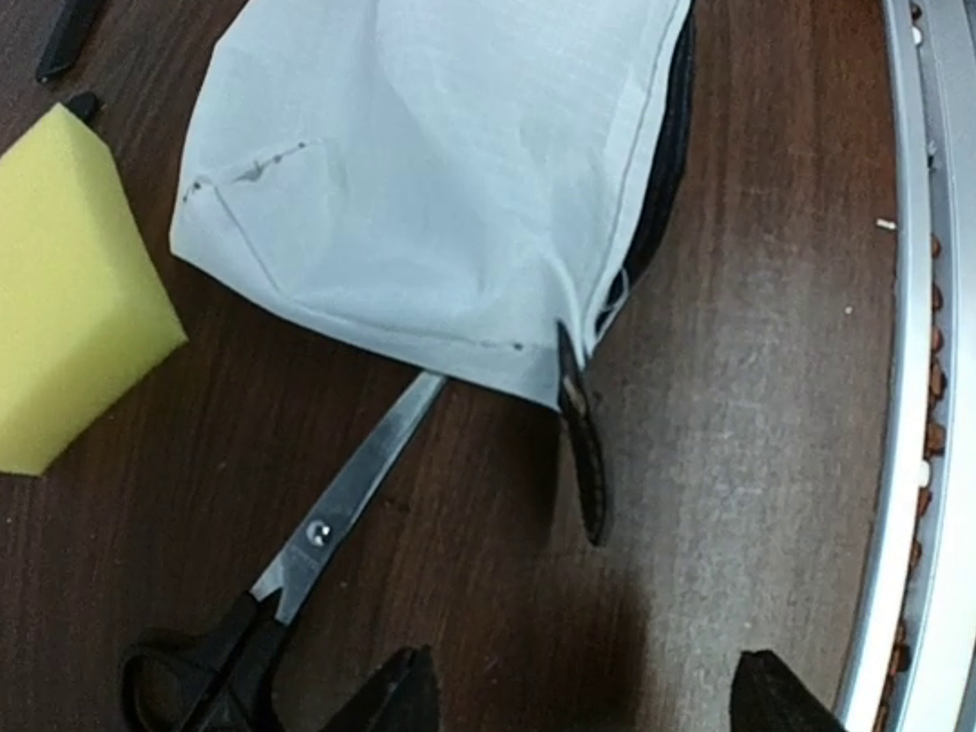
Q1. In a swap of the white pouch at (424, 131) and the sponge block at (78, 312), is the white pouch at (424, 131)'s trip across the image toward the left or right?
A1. left

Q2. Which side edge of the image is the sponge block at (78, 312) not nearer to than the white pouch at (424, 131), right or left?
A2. right

